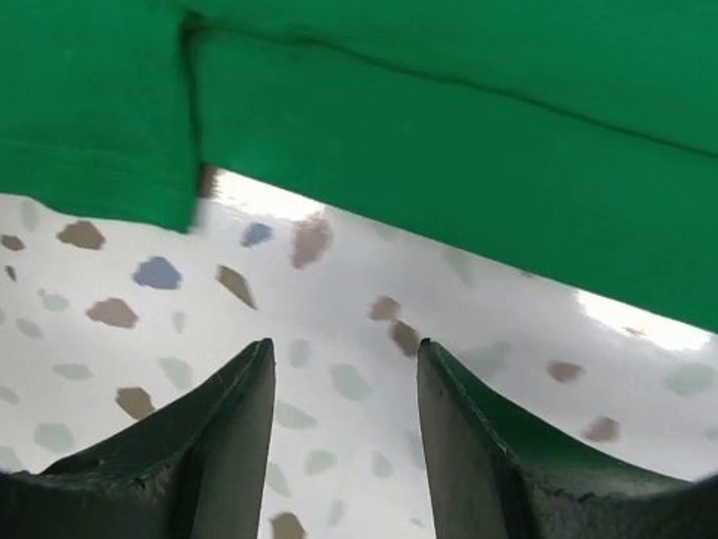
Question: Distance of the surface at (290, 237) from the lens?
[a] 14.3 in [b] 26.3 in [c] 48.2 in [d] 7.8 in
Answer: d

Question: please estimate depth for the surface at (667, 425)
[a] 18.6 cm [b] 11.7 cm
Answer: a

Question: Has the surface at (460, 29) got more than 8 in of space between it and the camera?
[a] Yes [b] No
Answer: b

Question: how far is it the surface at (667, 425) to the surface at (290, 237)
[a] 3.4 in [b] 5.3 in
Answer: b

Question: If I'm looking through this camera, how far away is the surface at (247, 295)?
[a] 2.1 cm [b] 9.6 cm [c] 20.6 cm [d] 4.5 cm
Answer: c

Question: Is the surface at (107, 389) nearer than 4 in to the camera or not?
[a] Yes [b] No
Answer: b

